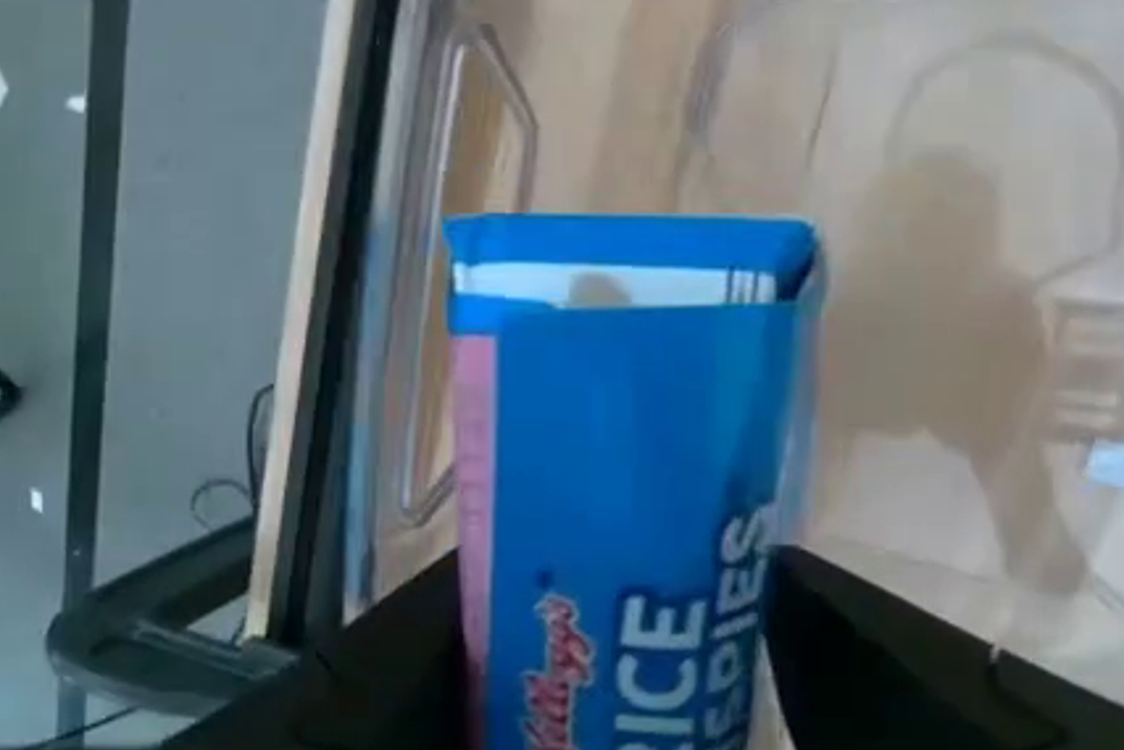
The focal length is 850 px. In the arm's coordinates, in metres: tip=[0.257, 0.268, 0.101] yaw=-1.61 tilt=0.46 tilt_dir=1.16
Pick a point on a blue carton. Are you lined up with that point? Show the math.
Blue carton: at (627, 525)
Where the gripper would land: (633, 590)
Offset right in the picture: about 0.011 m
Offset up in the picture: about 0.019 m
Picture right, in the arm's axes = (cos(yaw), sin(yaw)) = (cos(-1.61), sin(-1.61)) = (-0.039, -0.999)
Picture up, in the arm's axes = (-sin(yaw), cos(yaw)) = (0.999, -0.039)
Move = offset right * picture right + offset up * picture up = 0.011 * (-0.039, -0.999) + 0.019 * (0.999, -0.039) = (0.019, -0.012) m
New position = tip + move = (0.257, 0.268) + (0.019, -0.012) = (0.276, 0.256) m
Distance to move = sqrt(0.019^2 + (-0.012)^2) = 0.022 m
Lined up (within 0.02 m)? 0.022 >= 0.02, so no
